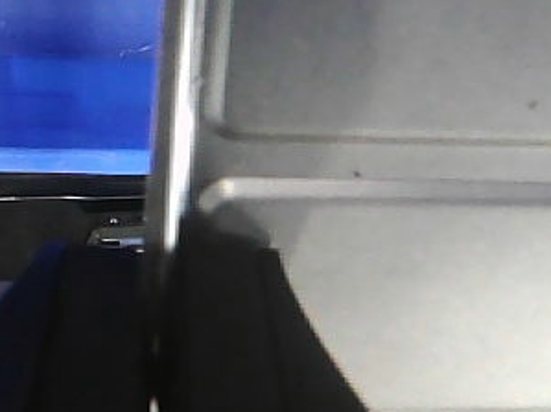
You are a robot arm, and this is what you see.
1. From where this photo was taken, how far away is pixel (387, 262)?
Approx. 132 mm
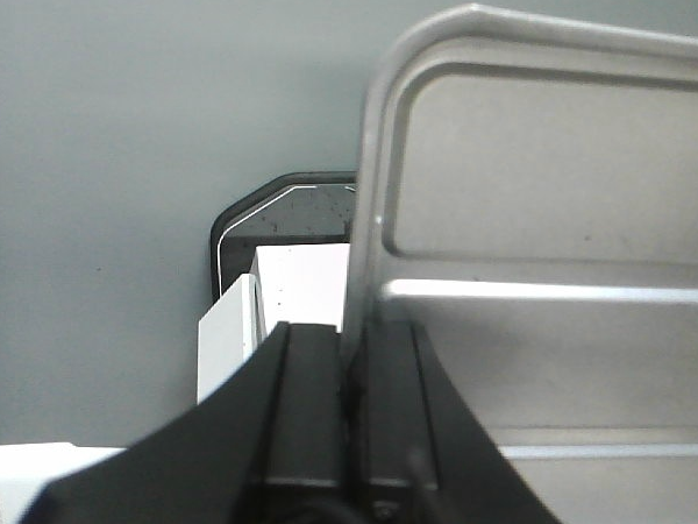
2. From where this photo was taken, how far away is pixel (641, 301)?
Approx. 128 mm
